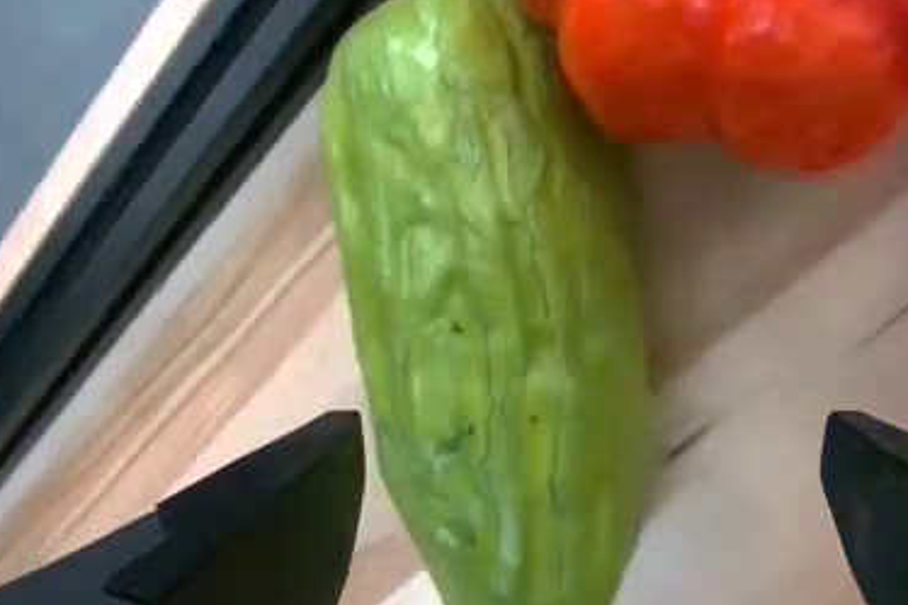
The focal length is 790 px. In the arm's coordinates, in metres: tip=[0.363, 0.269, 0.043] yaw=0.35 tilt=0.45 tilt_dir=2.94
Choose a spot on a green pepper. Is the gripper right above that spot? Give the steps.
Green pepper: at (486, 419)
Where the gripper would land: (631, 428)
Error right in the image ≈ -0.018 m
Error up in the image ≈ 0.003 m
Image right, in the arm's axes = (cos(yaw), sin(yaw)) = (cos(0.35), sin(0.35)) = (0.939, 0.343)
Image up, in the arm's axes = (-sin(yaw), cos(yaw)) = (-0.343, 0.939)
Move = error right × image right + error up × image up = -0.018 × (0.939, 0.343) + 0.003 × (-0.343, 0.939) = (-0.018, -0.003) m
New position = tip + move = (0.363, 0.269) + (-0.018, -0.003) = (0.345, 0.266) m
Length of the move = √((-0.018)² + (-0.003)²) = 0.018 m
Lined up (within 0.02 m)? 0.018 < 0.02, so yes
